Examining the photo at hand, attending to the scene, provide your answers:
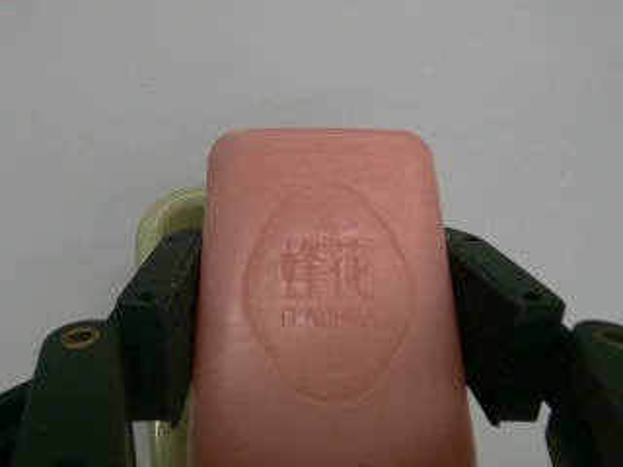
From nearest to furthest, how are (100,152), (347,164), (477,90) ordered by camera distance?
(347,164) < (100,152) < (477,90)

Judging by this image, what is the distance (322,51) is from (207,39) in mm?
65

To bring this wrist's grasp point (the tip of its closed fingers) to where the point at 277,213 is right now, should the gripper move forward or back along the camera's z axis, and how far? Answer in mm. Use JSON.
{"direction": "back", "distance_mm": 30}

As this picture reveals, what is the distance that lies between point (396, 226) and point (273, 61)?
0.175 metres

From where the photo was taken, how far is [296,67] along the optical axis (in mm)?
229

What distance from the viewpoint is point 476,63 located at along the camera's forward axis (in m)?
0.248

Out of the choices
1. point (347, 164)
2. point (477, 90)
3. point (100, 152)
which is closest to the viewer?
point (347, 164)

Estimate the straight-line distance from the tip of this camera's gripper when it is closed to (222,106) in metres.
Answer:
0.128

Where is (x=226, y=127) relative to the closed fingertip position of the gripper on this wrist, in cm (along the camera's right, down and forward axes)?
(-4.1, -5.9, 9.0)

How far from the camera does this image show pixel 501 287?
7.6 centimetres

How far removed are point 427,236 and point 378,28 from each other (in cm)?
20.7

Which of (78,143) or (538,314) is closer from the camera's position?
(538,314)

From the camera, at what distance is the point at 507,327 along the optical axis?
7.3cm

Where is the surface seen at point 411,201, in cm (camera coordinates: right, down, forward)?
(2.0, -0.7, 8.8)

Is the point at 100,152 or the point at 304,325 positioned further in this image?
the point at 100,152

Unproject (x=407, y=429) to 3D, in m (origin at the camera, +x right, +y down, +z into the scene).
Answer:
(0.016, 0.033, 0.073)

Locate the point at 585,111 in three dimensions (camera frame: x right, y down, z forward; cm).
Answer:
(14.5, -6.5, 23.9)

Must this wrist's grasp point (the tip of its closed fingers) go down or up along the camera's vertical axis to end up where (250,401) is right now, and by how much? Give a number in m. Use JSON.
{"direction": "down", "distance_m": 0.022}

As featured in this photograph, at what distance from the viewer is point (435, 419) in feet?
0.246

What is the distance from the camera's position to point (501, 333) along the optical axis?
7.4cm

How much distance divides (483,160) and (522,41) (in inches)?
4.00

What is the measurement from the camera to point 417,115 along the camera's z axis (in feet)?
0.731

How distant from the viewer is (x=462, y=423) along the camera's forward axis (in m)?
0.076

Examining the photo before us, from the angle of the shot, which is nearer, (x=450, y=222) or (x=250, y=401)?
(x=250, y=401)

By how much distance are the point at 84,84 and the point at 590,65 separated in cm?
28.3

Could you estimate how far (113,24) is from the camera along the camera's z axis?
0.229m

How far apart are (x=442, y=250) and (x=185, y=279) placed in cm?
5.1
